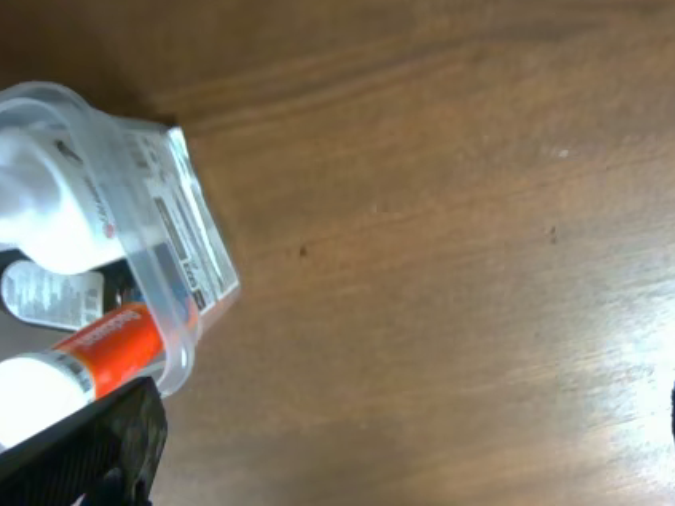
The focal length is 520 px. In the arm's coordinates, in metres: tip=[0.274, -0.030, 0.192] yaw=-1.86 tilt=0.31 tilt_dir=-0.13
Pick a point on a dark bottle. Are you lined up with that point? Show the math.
Dark bottle: pixel (56, 300)
Going straight down, the gripper lands at: (417, 235)
Gap right in the image ≈ -0.191 m
Gap up in the image ≈ -0.033 m
Image right, in the arm's axes = (cos(yaw), sin(yaw)) = (cos(-1.86), sin(-1.86)) = (-0.285, -0.958)
Image up, in the arm's axes = (-sin(yaw), cos(yaw)) = (0.958, -0.285)
Move = gap right × image right + gap up × image up = -0.191 × (-0.285, -0.958) + (-0.033) × (0.958, -0.285) = (0.023, 0.192) m
New position = tip + move = (0.274, -0.030) + (0.023, 0.192) = (0.297, 0.162) m
Length of the move = √(0.023² + 0.192²) = 0.193 m
Lined up (within 0.02 m)? 0.193 ≥ 0.02, so no
